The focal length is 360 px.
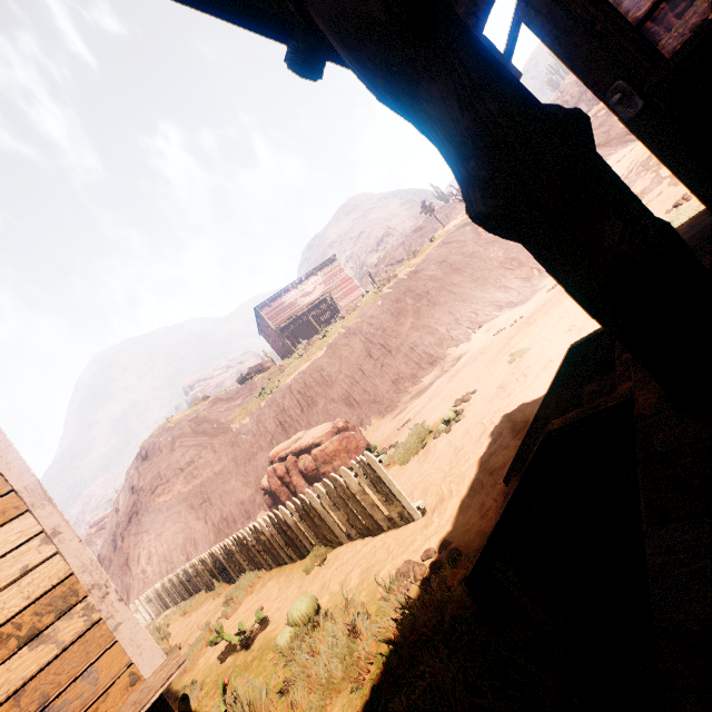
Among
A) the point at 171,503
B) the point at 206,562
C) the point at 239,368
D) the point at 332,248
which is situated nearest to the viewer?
the point at 206,562

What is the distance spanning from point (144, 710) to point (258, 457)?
597 inches

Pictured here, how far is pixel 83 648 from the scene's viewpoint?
2730 millimetres

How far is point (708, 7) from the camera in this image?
24.4 metres

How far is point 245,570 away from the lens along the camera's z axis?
26.7 ft

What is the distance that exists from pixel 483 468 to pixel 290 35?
4.43 metres

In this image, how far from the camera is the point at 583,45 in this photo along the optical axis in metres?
2.64

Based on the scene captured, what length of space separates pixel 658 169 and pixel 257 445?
732 inches

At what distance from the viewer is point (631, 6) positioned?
48906 millimetres

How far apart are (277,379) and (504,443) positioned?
18.0 m

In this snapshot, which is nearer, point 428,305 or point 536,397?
point 536,397

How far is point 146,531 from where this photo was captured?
1786 centimetres

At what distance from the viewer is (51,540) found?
293 centimetres

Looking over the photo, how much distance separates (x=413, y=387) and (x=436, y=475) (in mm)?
10541

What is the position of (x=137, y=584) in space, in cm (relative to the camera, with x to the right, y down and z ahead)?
(-1011, 1058, 1647)

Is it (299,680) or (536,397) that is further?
(536,397)

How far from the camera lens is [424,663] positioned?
91.9 inches

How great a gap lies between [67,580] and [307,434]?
9.12m

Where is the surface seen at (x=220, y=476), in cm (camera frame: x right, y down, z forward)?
(-666, 595, 1755)

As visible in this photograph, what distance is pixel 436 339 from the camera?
16922mm

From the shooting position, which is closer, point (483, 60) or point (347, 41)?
point (483, 60)

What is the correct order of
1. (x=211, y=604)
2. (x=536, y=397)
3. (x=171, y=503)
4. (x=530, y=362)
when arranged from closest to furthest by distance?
1. (x=536, y=397)
2. (x=530, y=362)
3. (x=211, y=604)
4. (x=171, y=503)

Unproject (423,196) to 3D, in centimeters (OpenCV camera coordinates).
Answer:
(1399, -3318, 7400)
